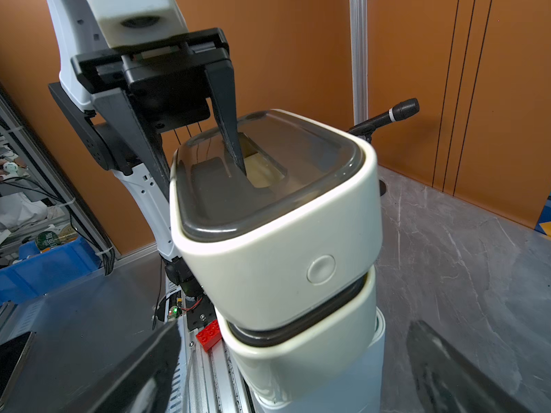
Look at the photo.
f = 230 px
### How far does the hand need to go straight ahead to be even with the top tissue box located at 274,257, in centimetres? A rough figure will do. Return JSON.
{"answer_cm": 2}

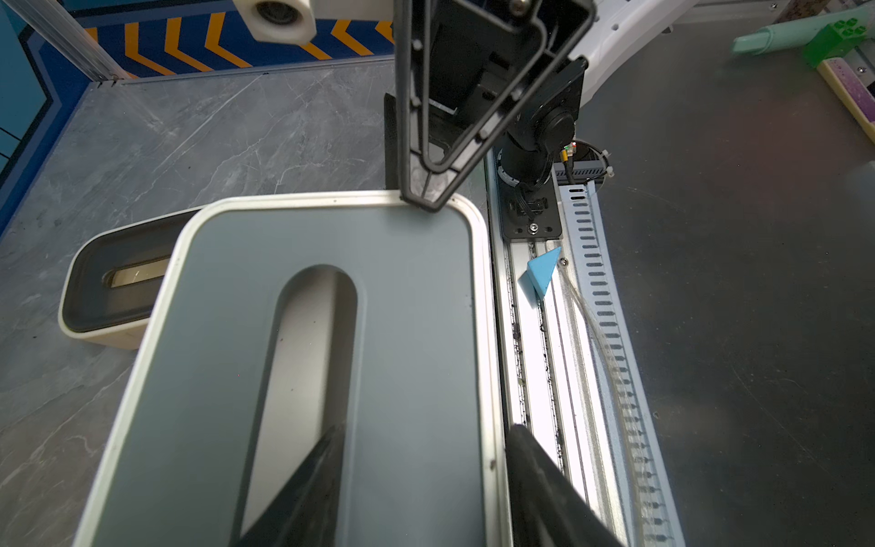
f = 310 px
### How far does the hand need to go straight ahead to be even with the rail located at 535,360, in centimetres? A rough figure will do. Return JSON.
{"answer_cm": 19}

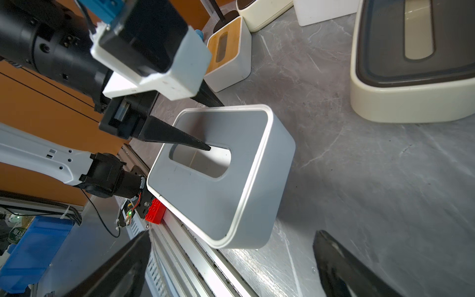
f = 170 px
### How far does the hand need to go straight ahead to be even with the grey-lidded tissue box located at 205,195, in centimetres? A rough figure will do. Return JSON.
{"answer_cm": 6}

